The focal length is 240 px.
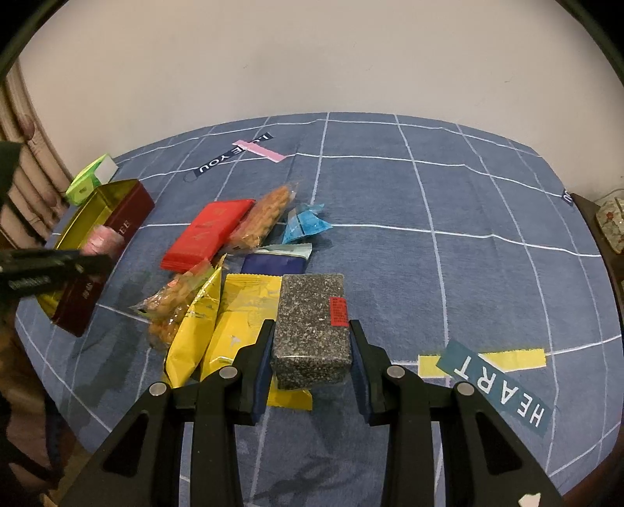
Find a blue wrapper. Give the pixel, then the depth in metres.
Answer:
(306, 224), 0.202 metres

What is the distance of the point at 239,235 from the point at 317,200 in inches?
3.83

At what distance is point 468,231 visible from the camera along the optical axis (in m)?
0.209

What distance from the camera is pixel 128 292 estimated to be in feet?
0.708

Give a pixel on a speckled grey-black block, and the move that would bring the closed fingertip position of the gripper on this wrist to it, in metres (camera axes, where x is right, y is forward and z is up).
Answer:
[312,320], offset (-0.001, -0.021, 0.011)

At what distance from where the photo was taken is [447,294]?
177 millimetres

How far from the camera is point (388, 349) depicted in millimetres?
161

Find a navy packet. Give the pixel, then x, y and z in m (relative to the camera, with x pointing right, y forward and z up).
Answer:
[273,263], at (-0.031, 0.196, 0.001)

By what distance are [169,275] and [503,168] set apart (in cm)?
48.5

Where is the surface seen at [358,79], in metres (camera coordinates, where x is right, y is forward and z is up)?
(0.084, 0.329, 0.330)

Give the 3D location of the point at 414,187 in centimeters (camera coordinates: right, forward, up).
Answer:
(12.0, 25.2, 9.0)

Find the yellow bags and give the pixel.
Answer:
(234, 324)

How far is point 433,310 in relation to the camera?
0.563 ft

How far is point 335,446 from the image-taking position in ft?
0.412

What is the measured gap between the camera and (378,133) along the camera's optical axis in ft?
1.074

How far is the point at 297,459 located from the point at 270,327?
4.08 inches

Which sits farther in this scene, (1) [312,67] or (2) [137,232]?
(1) [312,67]

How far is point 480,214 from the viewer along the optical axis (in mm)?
220

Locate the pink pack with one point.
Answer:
(102, 240)

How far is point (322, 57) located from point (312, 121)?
0.128 metres

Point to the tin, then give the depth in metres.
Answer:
(129, 206), 0.254 metres

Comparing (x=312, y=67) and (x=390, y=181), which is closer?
(x=390, y=181)

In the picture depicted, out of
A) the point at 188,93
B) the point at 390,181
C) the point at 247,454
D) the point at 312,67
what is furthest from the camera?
the point at 188,93
